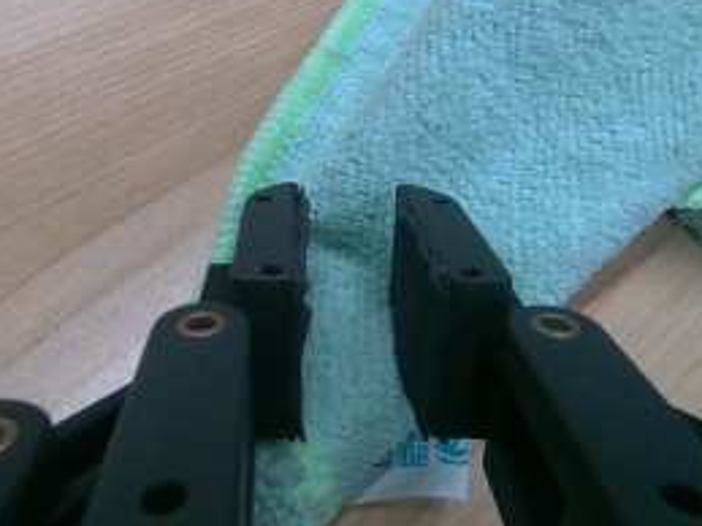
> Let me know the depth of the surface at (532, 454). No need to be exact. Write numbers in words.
Seven centimetres
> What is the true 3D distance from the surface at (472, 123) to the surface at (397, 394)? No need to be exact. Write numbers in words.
Five centimetres
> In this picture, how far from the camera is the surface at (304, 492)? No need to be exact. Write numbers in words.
Nine centimetres
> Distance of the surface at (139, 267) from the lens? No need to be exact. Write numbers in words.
Eleven centimetres
